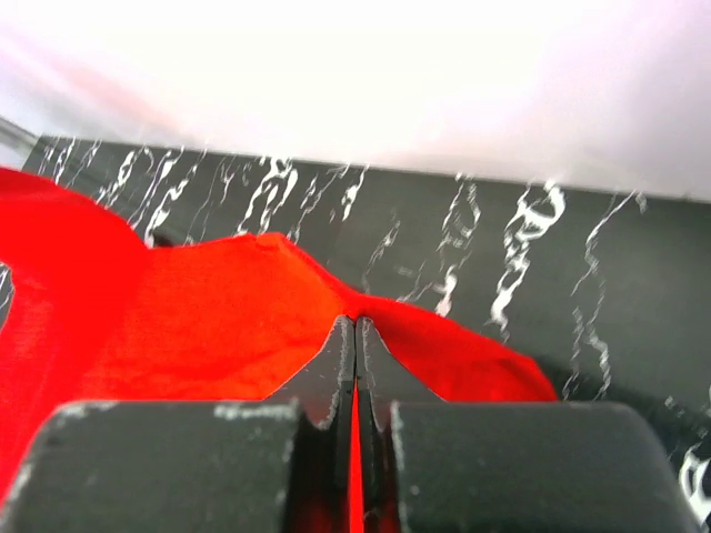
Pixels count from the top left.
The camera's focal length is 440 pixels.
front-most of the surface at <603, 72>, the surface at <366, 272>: the surface at <603, 72>
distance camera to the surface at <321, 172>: 34.9cm
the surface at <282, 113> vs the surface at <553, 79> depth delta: 12.3cm
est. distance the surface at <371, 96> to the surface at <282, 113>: 8.6cm
